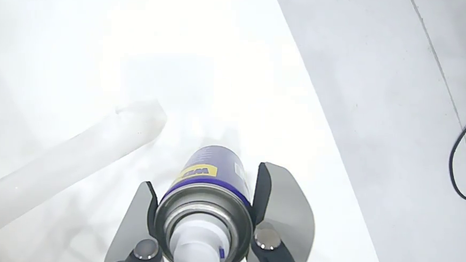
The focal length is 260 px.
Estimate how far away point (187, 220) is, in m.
0.096
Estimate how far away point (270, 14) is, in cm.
18.6
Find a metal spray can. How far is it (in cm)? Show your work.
Location: (204, 224)
Edges: (154, 218), (250, 208)
Size in the image = sqrt((250 - 154)^2 + (218 - 208)^2) = 97 px
Real size ≈ 3.8 cm
Depth = focal length * real size / size in the image = 260 * 3.8 / 97 = 10.2 cm
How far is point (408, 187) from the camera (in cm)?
76.7
